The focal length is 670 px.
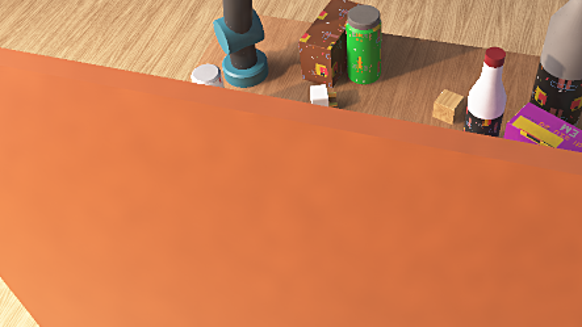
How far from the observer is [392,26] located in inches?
110.33

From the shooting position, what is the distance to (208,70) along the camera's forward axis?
1178 mm

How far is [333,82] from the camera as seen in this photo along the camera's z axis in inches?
51.27

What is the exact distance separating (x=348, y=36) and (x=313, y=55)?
0.267 ft

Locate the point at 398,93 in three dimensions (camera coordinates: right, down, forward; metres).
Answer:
(0.210, -0.136, 1.287)

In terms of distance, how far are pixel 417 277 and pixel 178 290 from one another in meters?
0.316

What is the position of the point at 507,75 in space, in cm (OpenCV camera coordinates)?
(42.7, -17.4, 129.3)

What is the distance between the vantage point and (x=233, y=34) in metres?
1.238

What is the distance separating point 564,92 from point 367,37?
0.355 m

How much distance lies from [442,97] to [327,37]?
24.4cm

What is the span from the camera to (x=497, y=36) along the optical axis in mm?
2708

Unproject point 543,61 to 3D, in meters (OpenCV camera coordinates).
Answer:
(0.414, -0.168, 1.076)

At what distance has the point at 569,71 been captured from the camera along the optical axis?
3.423 ft

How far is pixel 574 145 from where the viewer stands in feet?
3.023

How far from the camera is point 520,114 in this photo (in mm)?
966

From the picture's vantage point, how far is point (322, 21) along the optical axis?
1.290 meters
